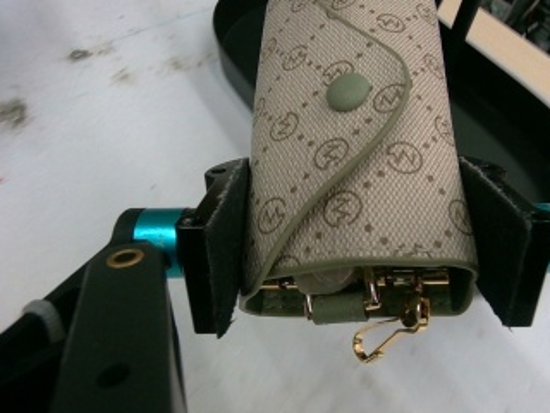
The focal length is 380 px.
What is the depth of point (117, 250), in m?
0.072
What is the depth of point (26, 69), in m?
0.268
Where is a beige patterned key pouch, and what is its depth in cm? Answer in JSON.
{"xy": [360, 240], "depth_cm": 8.4}
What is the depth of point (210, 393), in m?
0.169
